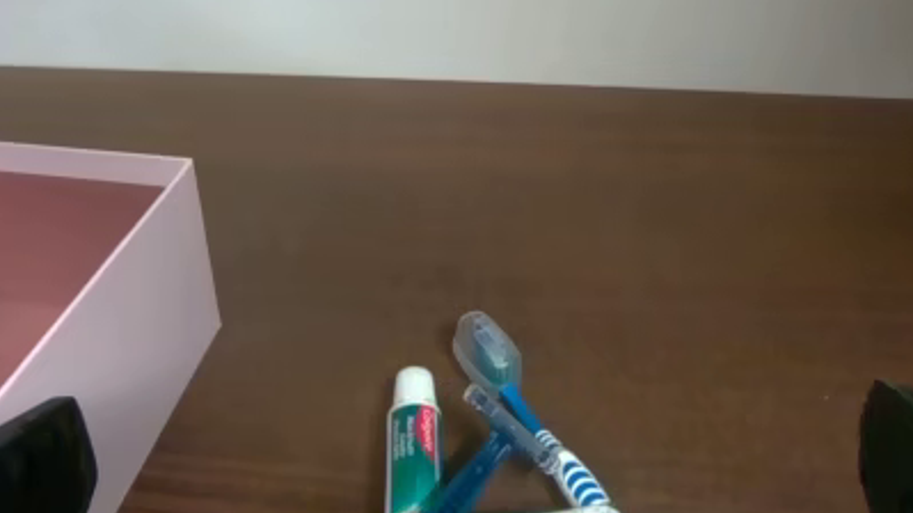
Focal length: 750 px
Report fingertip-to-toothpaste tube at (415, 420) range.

around 0.197m

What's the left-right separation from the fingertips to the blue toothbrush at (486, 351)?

right 0.016m

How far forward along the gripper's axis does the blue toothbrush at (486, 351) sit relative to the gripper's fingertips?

around 0.185m

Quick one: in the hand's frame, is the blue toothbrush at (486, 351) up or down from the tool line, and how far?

down 0.134m

